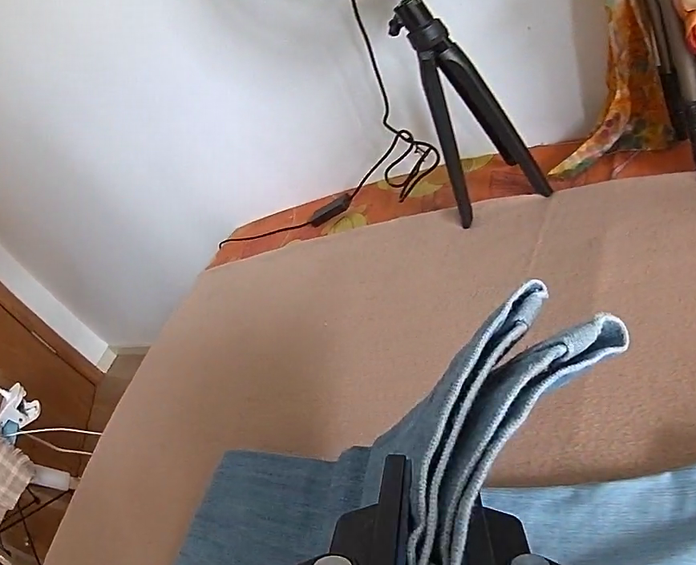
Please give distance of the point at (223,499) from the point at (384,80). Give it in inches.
The actual distance between the point at (223,499) and the point at (384,80) is close to 17.0 inches.
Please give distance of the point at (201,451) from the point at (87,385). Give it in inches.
The actual distance between the point at (201,451) and the point at (87,385) is close to 59.0 inches.
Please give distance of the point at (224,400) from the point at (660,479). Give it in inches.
The actual distance between the point at (224,400) and the point at (660,479) is close to 15.6 inches.
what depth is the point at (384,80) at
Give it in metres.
Looking through the camera, the point at (384,80) is about 0.503 metres away.
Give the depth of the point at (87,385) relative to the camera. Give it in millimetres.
The range from the camera to the point at (87,385) is 1659 millimetres.
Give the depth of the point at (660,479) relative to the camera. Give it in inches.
The point at (660,479) sits 7.6 inches from the camera.
